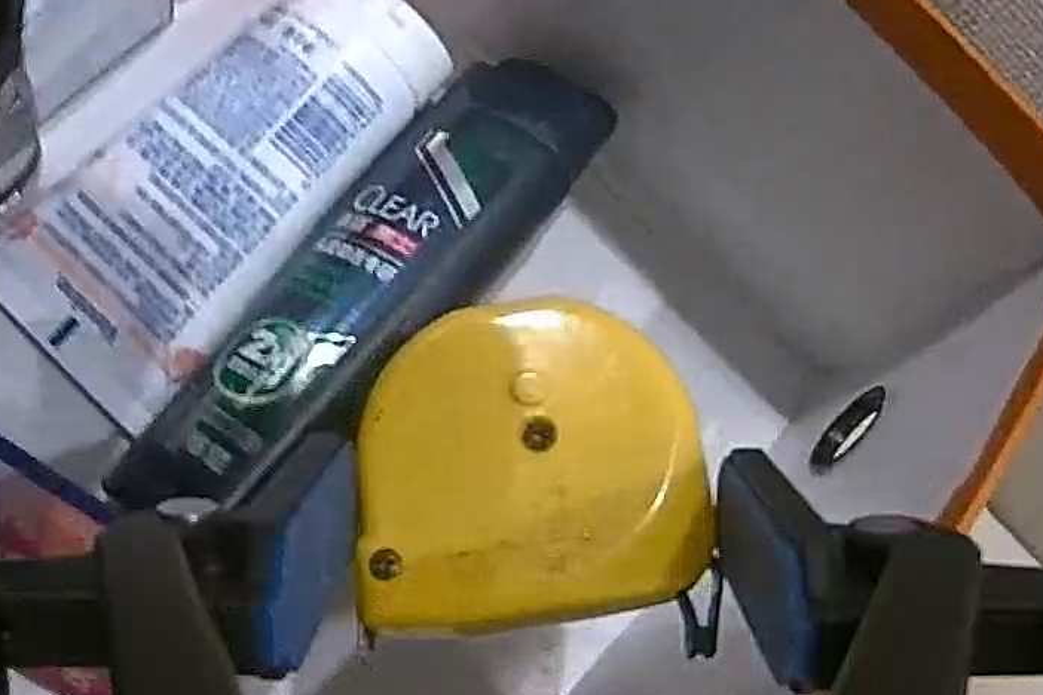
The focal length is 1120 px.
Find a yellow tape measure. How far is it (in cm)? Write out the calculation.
Position in the image: (544, 468)
Endpoints: (503, 303), (544, 626)
Size in pixels = √((544 − 503)² + (626 − 303)²) = 326 px
Physical size ≈ 4.0 cm
Distance from the camera = focal length × physical size / size in pixels = 1120 × 4.0 / 326 = 13.7 cm
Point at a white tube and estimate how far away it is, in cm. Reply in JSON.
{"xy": [248, 153], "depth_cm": 23.2}
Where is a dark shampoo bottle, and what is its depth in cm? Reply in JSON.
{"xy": [384, 273], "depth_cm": 22.3}
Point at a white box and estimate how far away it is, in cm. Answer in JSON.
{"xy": [710, 37], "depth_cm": 20.7}
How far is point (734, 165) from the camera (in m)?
0.224
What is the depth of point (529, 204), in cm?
23.9
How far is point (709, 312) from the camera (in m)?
0.250
